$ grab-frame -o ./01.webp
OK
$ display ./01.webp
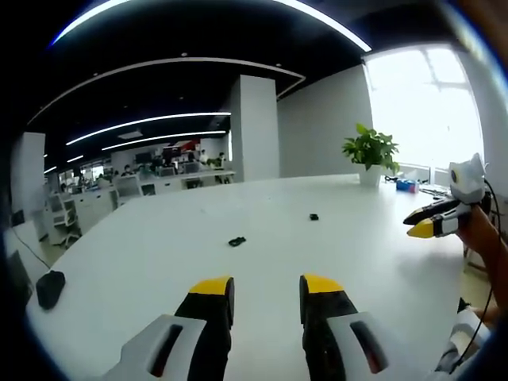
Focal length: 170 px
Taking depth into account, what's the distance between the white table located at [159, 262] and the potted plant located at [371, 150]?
0.974 meters
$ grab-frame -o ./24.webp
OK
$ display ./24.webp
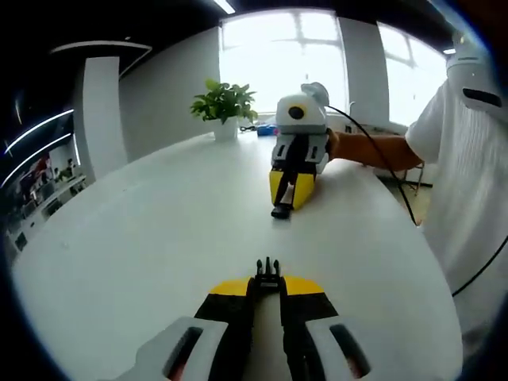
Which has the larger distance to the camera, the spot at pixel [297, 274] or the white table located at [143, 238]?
The white table located at [143, 238]
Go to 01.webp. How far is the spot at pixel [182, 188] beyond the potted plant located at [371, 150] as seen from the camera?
1.320 meters
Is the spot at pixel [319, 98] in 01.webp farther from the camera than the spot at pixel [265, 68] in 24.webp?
Yes
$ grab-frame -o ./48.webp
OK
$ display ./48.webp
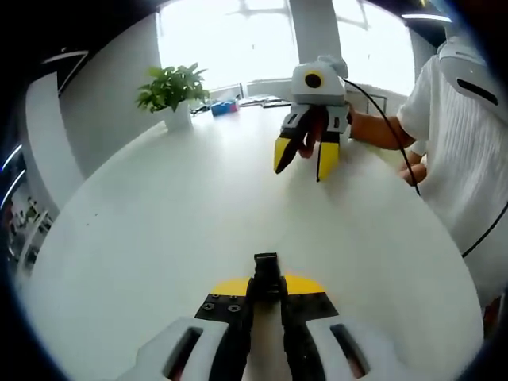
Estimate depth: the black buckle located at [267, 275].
0.125 meters
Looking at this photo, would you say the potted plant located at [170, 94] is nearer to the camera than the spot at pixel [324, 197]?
No
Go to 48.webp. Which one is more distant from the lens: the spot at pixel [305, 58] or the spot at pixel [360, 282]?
The spot at pixel [305, 58]
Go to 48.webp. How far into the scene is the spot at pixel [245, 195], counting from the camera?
0.222 meters
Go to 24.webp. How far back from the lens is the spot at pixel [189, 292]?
0.118 meters
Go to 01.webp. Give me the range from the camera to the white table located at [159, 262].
0.227 meters
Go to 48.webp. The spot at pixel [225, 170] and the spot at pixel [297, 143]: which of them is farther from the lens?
The spot at pixel [225, 170]
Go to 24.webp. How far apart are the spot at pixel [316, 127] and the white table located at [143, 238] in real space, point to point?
0.300 meters
